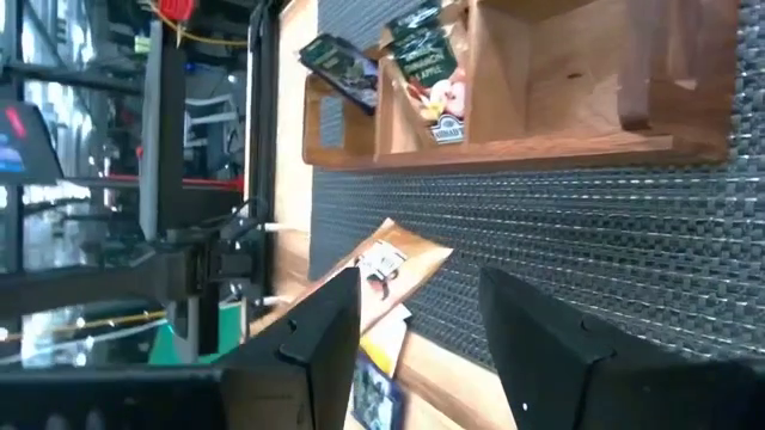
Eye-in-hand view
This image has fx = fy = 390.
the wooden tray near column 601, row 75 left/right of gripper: right
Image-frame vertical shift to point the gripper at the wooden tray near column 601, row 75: up
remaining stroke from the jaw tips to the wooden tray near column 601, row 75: 8cm
